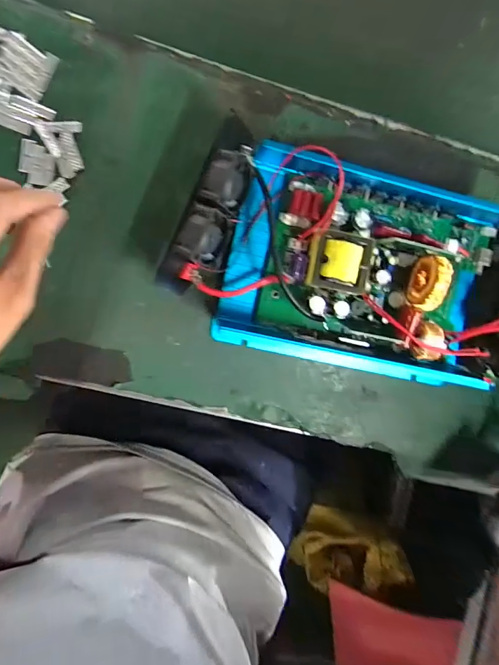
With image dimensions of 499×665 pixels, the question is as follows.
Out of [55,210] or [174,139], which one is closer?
[55,210]

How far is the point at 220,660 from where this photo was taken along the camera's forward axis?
14.19 inches

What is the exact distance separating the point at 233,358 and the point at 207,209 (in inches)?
5.20

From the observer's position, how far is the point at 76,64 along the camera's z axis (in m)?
0.27

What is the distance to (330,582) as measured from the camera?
40.40 inches

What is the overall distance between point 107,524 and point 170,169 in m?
0.33

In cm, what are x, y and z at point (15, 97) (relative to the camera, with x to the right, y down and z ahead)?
(-18.0, -18.1, 27.3)

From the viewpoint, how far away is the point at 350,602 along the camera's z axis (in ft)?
3.26

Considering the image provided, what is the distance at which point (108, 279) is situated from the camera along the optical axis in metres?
0.32

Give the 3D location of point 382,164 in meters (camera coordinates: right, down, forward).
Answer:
(0.120, -0.155, 0.345)

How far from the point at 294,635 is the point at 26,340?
102.7 cm

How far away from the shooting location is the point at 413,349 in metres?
0.32

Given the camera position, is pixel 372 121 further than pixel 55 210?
Yes

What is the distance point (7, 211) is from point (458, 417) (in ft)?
1.35

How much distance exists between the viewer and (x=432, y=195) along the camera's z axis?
31.0 centimetres

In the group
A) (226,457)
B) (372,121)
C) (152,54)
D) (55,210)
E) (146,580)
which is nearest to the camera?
(55,210)

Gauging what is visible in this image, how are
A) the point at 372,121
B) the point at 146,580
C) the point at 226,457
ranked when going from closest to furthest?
the point at 372,121, the point at 146,580, the point at 226,457

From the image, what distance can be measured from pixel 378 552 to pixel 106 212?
3.070 ft

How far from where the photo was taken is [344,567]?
107.1 centimetres

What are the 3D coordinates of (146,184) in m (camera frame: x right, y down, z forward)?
(-0.084, -0.121, 0.303)

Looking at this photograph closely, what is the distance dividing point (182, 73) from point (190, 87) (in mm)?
14

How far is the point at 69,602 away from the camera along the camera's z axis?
30.9cm

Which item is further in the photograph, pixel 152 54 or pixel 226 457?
pixel 226 457
